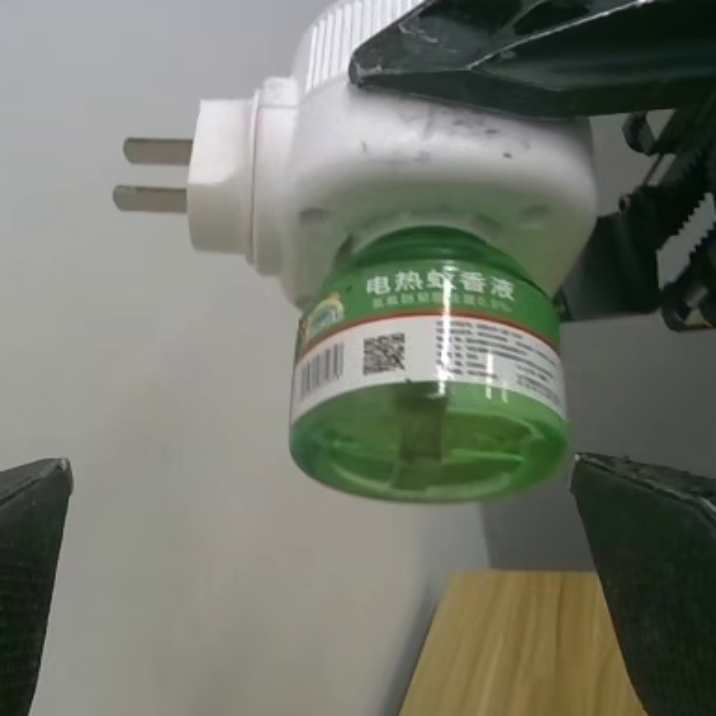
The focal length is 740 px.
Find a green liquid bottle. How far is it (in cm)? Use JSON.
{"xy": [425, 373], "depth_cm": 9.3}
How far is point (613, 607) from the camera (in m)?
0.093
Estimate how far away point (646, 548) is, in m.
0.082
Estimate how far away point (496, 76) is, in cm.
9.7
